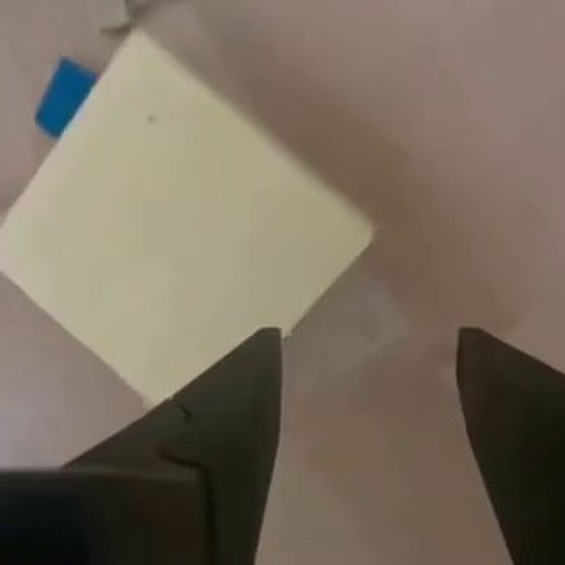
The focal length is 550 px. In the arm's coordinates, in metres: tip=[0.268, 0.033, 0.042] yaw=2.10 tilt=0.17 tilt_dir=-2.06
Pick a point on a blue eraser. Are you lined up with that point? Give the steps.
Blue eraser: pixel (71, 84)
Spot straight below the gripper: (380, 284)
Error right in the picture: about -0.086 m
Error up in the picture: about 0.056 m
Picture right, in the arm's axes = (cos(yaw), sin(yaw)) = (cos(2.10), sin(2.10)) = (-0.505, 0.863)
Picture up, in the arm's axes = (-sin(yaw), cos(yaw)) = (-0.863, -0.505)
Move = error right * picture right + error up * picture up = -0.086 * (-0.505, 0.863) + 0.056 * (-0.863, -0.505) = (-0.005, -0.102) m
New position = tip + move = (0.268, 0.033) + (-0.005, -0.102) = (0.263, -0.069) m
Length of the move = sqrt((-0.005)^2 + (-0.102)^2) = 0.102 m
Lined up (within 0.02 m)? 0.102 >= 0.02, so no
